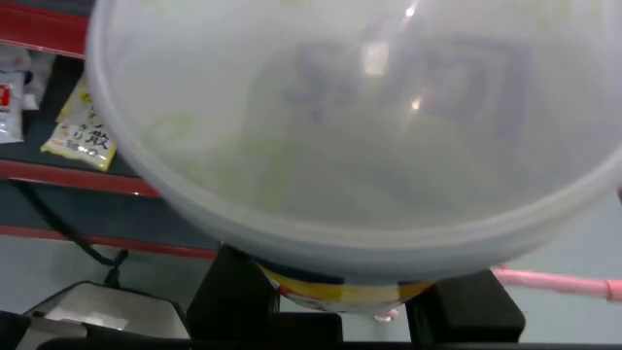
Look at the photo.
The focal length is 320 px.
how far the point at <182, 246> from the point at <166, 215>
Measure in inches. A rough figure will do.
around 4 inches

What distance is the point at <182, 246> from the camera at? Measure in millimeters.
around 1023 millimeters

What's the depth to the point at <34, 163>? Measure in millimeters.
around 648 millimeters

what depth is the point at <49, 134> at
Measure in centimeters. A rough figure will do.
around 67 centimeters

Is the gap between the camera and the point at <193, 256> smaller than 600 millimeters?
no

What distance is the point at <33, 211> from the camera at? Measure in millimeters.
around 996 millimeters

